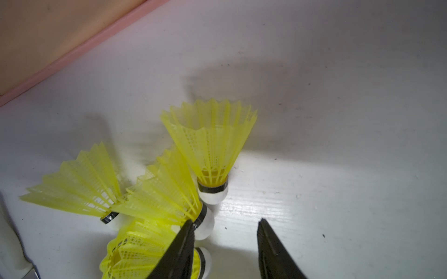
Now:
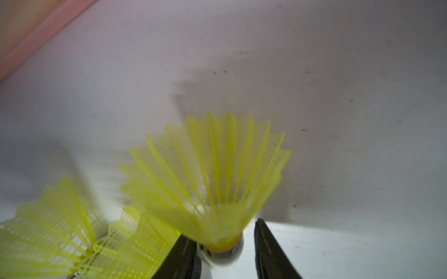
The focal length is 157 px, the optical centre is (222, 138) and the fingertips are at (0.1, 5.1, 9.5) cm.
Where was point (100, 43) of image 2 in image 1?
[141, 43]
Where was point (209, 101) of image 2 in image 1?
[213, 86]
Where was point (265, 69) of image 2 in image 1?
[253, 64]
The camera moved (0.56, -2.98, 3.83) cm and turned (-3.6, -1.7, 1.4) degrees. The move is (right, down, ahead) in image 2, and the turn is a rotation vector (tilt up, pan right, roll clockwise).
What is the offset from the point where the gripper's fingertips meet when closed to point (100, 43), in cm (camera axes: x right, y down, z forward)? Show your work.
Match in image 1: (141, 43)
Lens distortion: small
Without the rotation = (141, 43) rotated by (3.6, 1.7, -1.4) degrees = (141, 33)
Parallax in x = 141 − 100 = 41 px
Pixels from centre = 141 − 222 = -81 px
Depth = (focal length × move right − pixels from centre × move ahead) / parallax = (157 × 0.56 − (-81) × 3.83) / 41 = (87.92 − (-310.23)) / 41 = 398.15 / 41 = 9.7 cm
Right of the camera ≈ -7.6 cm
Down from the camera ≈ -5.5 cm
Offset = (right, down, depth) − fingertips = (-7.6, -5.5, 9.7) − (0.1, 5.1, 9.5) = (-7.7, -10.6, 0.2) cm
Would closing now pinch that exact spot? no
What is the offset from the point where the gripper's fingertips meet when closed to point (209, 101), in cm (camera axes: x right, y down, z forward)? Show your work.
Match in image 1: (213, 86)
Lens distortion: small, but non-square pixels can throw off triangulation
Depth ≈ 8.8 cm
Right of the camera = (x − centre x) × depth / focal length = (209 − 222) × 8.8 / 157 = -0.7 cm
Down from the camera = (y − centre y) × depth / focal length = (101 − 138) × 8.8 / 157 = -2.1 cm
Offset = (right, down, depth) − fingertips = (-0.7, -2.1, 8.8) − (0.1, 5.1, 9.5) = (-0.8, -7.2, -0.7) cm
Would closing now pinch that exact spot? no
